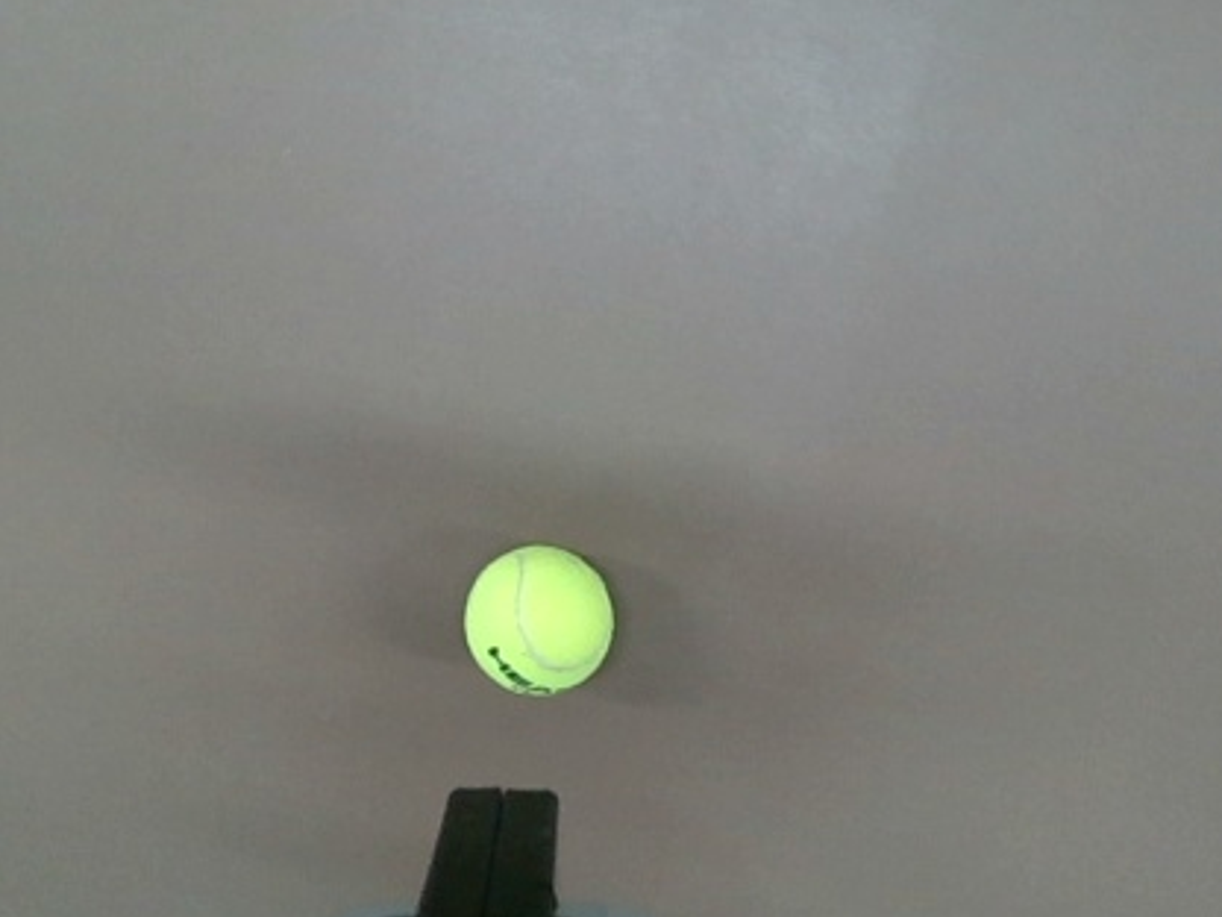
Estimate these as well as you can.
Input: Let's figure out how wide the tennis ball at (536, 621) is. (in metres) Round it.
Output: roughly 0.07 m
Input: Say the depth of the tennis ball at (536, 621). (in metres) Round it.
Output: roughly 0.47 m
